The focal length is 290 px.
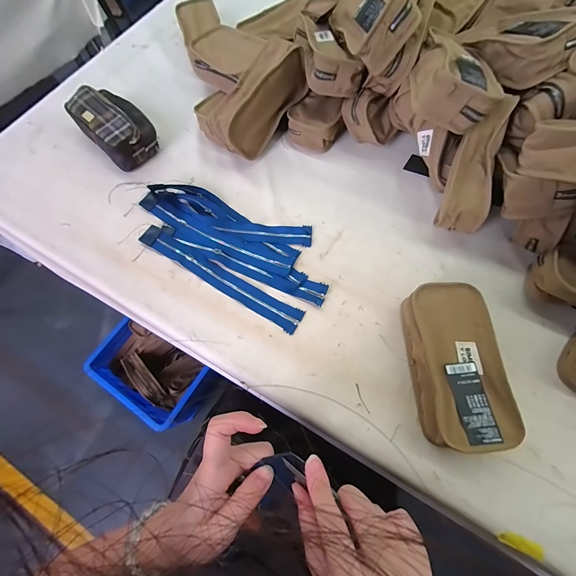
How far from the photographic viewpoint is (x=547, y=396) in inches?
14.40

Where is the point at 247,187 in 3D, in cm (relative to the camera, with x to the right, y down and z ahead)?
(-7.1, -17.7, 51.9)

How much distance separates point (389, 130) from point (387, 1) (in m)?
0.175

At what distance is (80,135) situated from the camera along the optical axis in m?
0.566

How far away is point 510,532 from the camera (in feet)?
1.017

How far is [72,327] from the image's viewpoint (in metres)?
1.438

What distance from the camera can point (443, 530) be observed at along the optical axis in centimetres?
105.7

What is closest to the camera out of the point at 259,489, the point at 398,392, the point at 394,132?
the point at 259,489

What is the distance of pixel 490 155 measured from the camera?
40.3 centimetres

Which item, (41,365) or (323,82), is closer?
(323,82)

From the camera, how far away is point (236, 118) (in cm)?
46.4

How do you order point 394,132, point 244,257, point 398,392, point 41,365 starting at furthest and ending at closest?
point 41,365 → point 394,132 → point 244,257 → point 398,392

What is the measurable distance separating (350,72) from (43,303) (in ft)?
5.151

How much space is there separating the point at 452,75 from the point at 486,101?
0.051 meters

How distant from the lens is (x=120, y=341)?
1052 mm

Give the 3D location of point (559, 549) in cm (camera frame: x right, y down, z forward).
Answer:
(28.3, 27.3, 30.6)

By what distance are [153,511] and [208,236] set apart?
355 millimetres

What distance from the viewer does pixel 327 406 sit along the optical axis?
365 mm

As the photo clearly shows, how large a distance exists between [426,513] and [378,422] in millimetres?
1059

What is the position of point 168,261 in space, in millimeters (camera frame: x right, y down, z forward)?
(-190, -43, 464)

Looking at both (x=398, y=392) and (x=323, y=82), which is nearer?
(x=398, y=392)

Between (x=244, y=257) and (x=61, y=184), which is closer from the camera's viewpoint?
(x=244, y=257)

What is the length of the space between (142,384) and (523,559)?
2.973 feet
